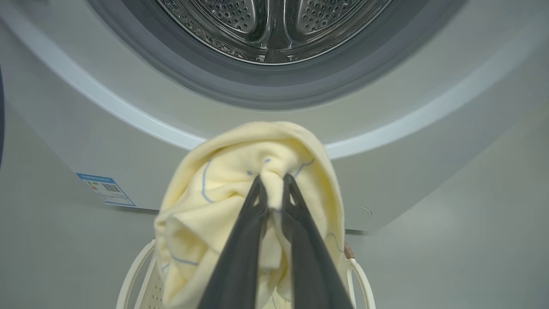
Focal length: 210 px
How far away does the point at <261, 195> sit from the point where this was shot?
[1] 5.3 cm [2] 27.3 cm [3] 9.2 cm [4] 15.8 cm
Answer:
[3] 9.2 cm
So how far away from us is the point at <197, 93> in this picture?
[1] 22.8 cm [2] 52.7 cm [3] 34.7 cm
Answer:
[1] 22.8 cm
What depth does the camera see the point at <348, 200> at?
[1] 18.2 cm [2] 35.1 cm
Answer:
[2] 35.1 cm
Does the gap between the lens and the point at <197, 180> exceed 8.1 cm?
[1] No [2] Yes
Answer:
[2] Yes
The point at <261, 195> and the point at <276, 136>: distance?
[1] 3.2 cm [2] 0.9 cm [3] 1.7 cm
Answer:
[1] 3.2 cm
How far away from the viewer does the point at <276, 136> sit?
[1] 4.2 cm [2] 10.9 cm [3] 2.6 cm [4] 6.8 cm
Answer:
[2] 10.9 cm
